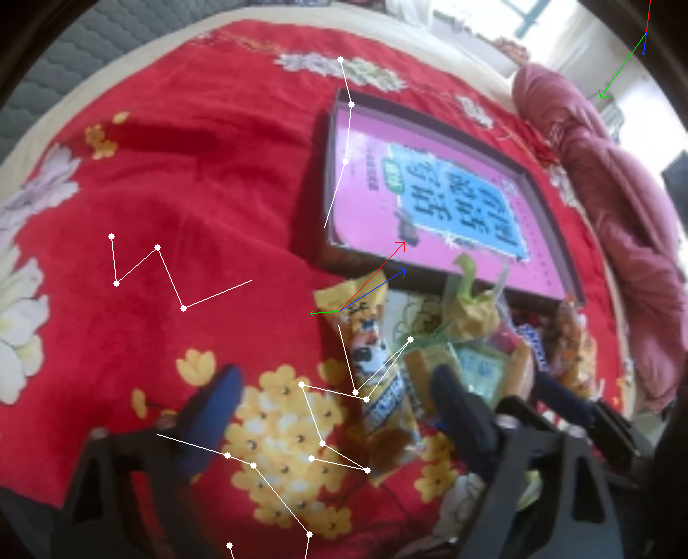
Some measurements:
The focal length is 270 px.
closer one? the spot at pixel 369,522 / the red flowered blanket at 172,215 The spot at pixel 369,522.
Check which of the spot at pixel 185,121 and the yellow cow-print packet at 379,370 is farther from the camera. The spot at pixel 185,121.
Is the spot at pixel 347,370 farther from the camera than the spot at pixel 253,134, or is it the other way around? The spot at pixel 253,134.
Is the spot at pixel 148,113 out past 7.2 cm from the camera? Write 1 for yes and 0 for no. 1
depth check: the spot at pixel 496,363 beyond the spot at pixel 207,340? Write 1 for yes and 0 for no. 1
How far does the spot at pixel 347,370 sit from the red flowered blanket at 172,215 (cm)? 13.5 cm.
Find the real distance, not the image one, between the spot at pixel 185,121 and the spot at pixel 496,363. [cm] 29.3 cm.
